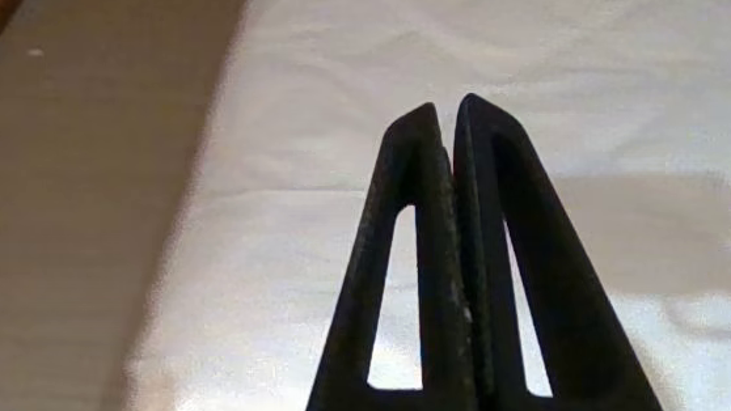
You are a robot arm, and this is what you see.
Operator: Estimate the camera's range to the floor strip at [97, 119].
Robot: about 1.509m
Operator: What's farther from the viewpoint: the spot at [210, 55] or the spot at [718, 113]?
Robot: the spot at [210, 55]
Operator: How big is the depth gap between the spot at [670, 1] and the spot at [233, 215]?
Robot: about 0.130m
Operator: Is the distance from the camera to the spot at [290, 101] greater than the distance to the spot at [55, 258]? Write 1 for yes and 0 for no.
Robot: 0
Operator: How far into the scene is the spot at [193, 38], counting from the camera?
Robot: about 1.650m
